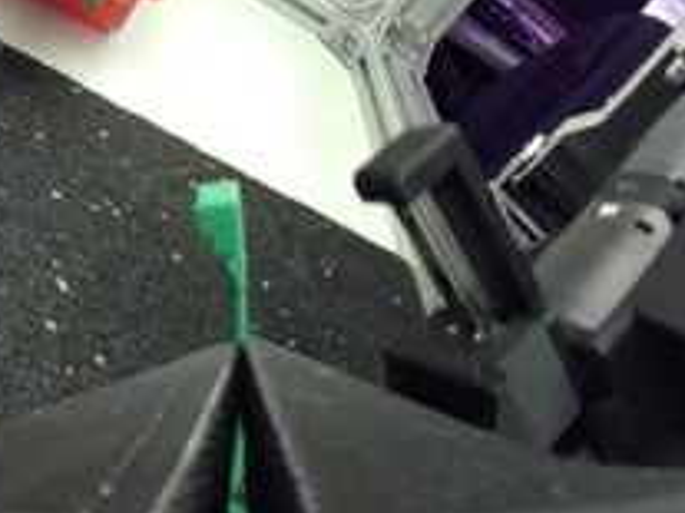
Distance from camera: which is greater, point [94, 97] or point [544, 382]?
1: point [94, 97]
2: point [544, 382]
1
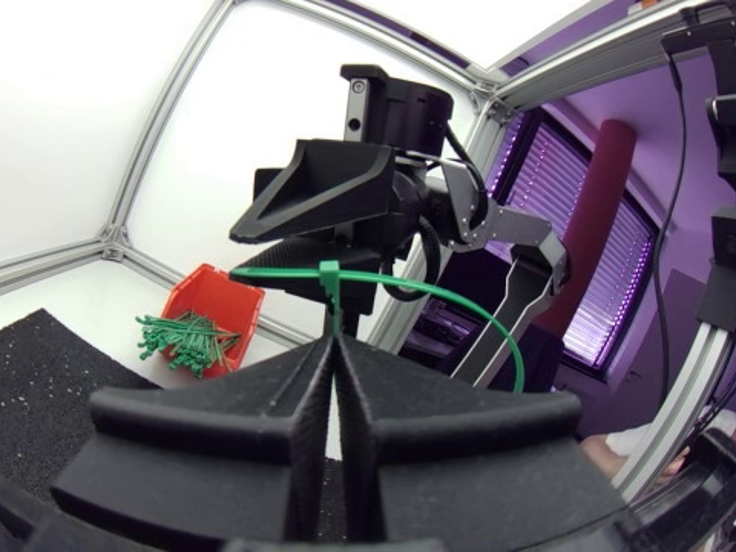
Distance from camera: which is greater, point [267, 174] or point [339, 20]?
1: point [339, 20]
2: point [267, 174]
1
